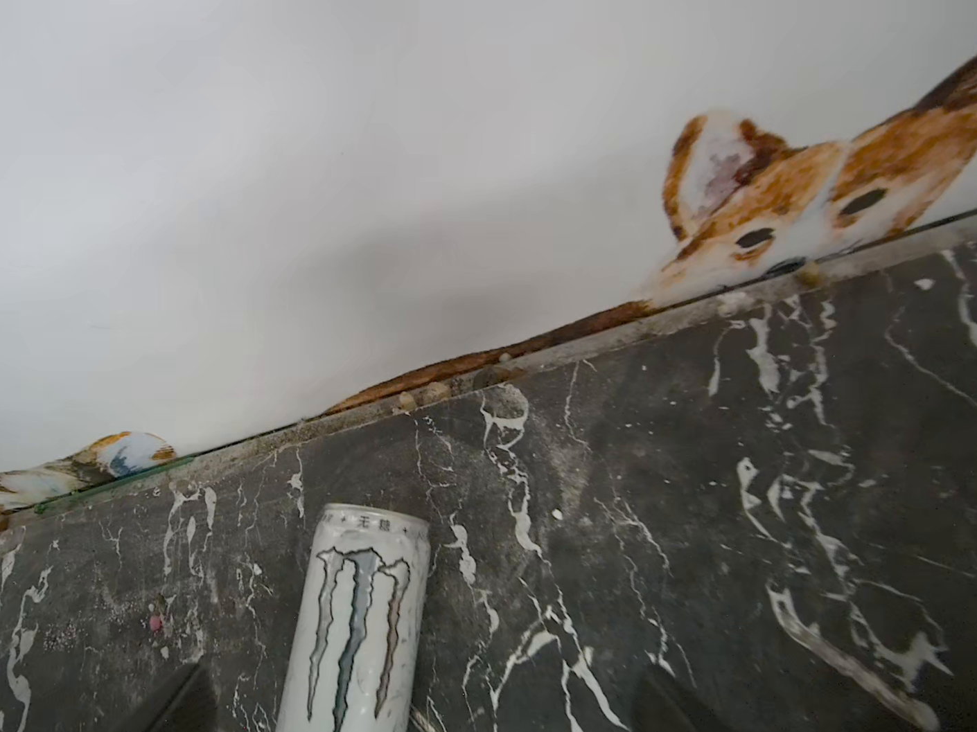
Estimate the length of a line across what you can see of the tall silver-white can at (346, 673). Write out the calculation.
True size ~ 5.6 cm
Endpoints: (288, 665), (411, 683)
Size in the image = sqrt((411 - 288)**2 + (683 - 665)**2) = 124 px
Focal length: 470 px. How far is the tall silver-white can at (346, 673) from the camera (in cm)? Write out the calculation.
Depth = focal length * true size / size in the image = 470 * 5.6 / 124 = 21.2 cm
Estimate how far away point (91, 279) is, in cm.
20.3
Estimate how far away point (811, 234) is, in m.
0.238
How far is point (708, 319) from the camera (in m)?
0.249
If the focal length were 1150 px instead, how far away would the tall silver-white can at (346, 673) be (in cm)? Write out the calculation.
Depth = focal length * true size / size in the image = 1150 * 5.6 / 124 = 51.9 cm
